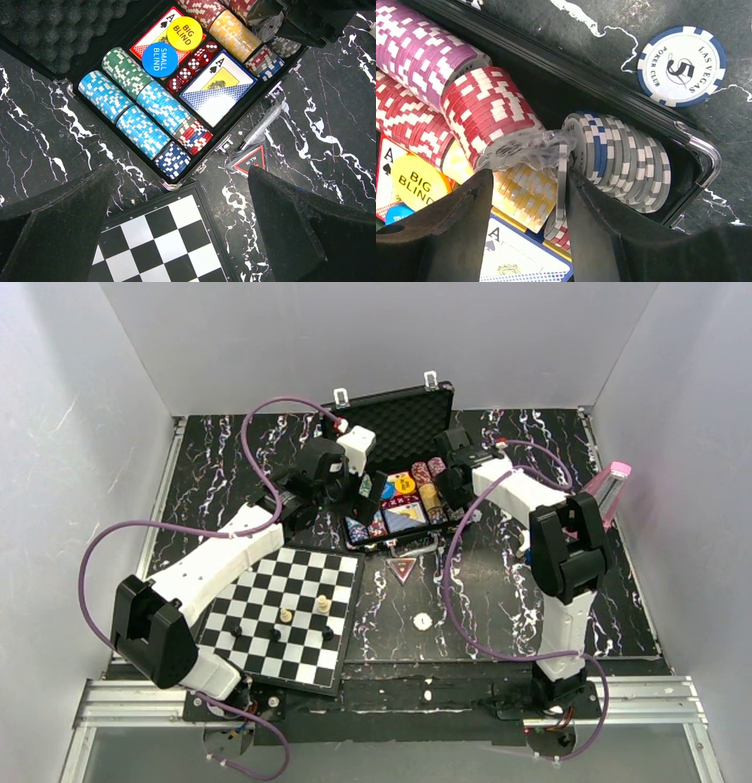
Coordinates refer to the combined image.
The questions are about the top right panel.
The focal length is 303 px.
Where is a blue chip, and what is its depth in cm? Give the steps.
Location: (681, 65)
Opposite edges: (661, 32), (701, 100)
Apparent span = √((701 - 661)² + (100 - 32)²) = 79 px
Actual span ≈ 4.0 cm
Depth = focal length × actual span / apparent span = 303 × 4.0 / 79 = 15.3 cm
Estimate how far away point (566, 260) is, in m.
0.18
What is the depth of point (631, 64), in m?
0.16
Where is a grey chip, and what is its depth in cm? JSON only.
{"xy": [562, 183], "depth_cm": 13.7}
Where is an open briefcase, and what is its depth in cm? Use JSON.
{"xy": [607, 98], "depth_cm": 13.7}
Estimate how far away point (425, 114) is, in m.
0.18
